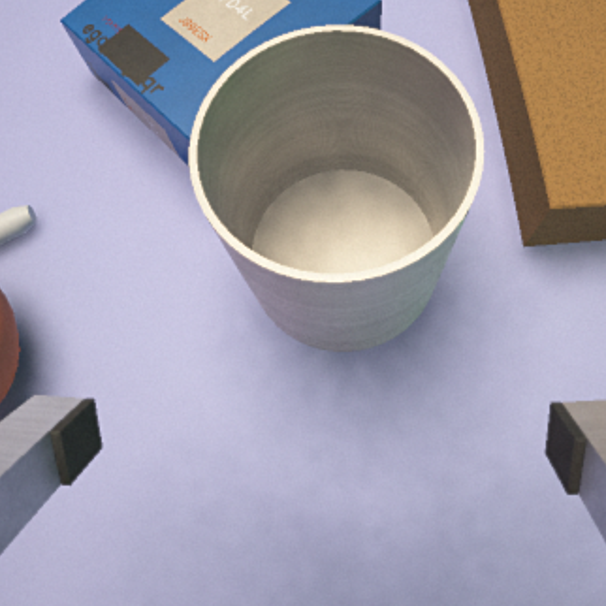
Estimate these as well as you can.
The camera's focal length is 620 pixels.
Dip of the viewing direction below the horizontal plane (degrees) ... 75
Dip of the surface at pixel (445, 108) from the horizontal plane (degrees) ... 90
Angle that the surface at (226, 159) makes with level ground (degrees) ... 90
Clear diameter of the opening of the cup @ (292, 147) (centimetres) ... 6.9
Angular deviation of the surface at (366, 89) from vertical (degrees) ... 0
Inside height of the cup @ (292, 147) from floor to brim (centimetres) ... 8.3
